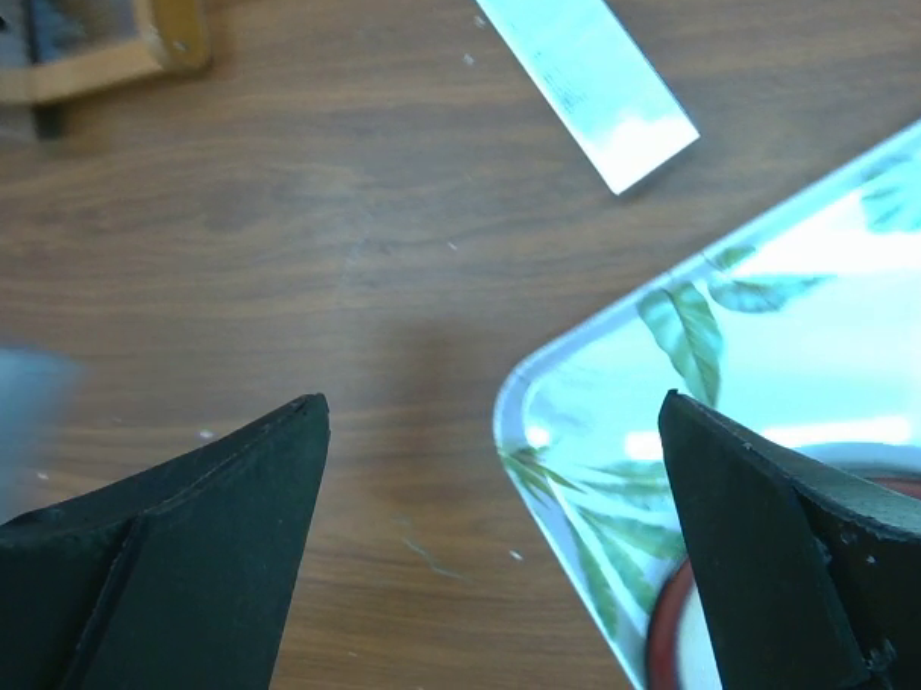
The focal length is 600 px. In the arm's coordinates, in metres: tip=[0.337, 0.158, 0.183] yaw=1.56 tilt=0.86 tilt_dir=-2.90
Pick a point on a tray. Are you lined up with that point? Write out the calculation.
Tray: pixel (817, 325)
Spot straight below the gripper: (586, 355)
Offset right in the picture ~ 0.107 m
Offset up in the picture ~ 0.016 m
Picture right, in the arm's axes = (cos(yaw), sin(yaw)) = (cos(1.56), sin(1.56)) = (0.011, 1.000)
Picture up, in the arm's axes = (-sin(yaw), cos(yaw)) = (-1.000, 0.011)
Move = offset right * picture right + offset up * picture up = 0.107 * (0.011, 1.000) + 0.016 * (-1.000, 0.011) = (-0.015, 0.107) m
Goal = tip + move = (0.337, 0.158) + (-0.015, 0.107) = (0.322, 0.265) m
Length of the move = sqrt((-0.015)**2 + 0.107**2) = 0.108 m
Lined up (within 0.02 m)? 0.108 >= 0.02, so no
